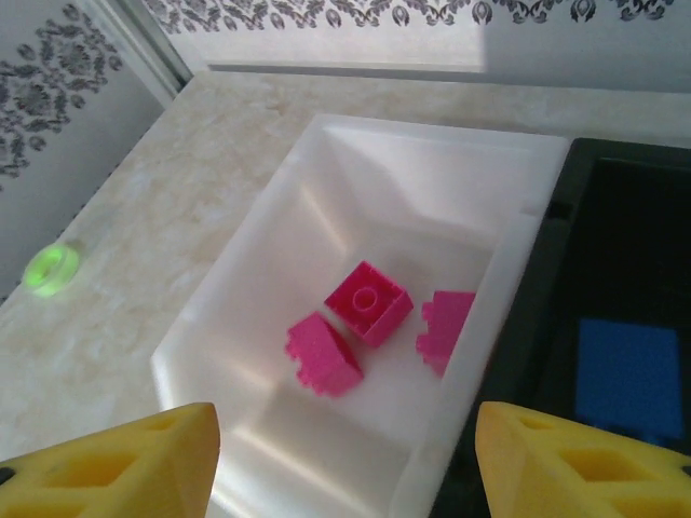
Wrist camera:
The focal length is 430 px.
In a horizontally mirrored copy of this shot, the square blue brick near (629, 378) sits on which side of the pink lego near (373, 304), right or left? left
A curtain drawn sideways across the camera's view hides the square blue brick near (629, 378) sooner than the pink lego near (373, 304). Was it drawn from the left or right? right
